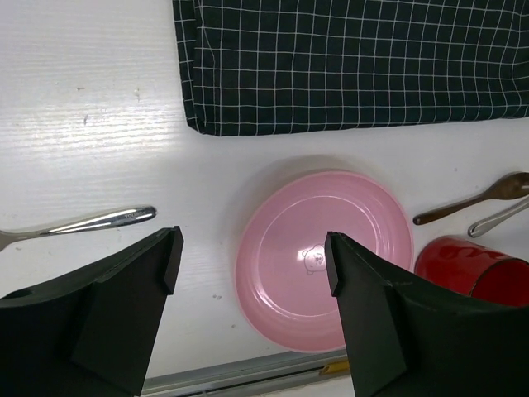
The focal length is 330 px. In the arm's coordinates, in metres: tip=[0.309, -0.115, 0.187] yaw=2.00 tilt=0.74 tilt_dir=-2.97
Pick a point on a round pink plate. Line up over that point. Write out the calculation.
Round pink plate: at (289, 265)
Where the gripper would land: (217, 188)
Error right in the image ≈ 0.076 m
Error up in the image ≈ -0.086 m
Image right, in the arm's axes = (cos(yaw), sin(yaw)) = (cos(2.00), sin(2.00)) = (-0.416, 0.909)
Image up, in the arm's axes = (-sin(yaw), cos(yaw)) = (-0.909, -0.416)
Move = error right × image right + error up × image up = 0.076 × (-0.416, 0.909) + (-0.086) × (-0.909, -0.416) = (0.047, 0.105) m
Target = tip + move = (0.309, -0.115) + (0.047, 0.105) = (0.356, -0.010) m
Distance to move = √(0.047² + 0.105²) = 0.115 m
Lined up to begin with (within 0.02 m)? 0.115 ≥ 0.02, so no
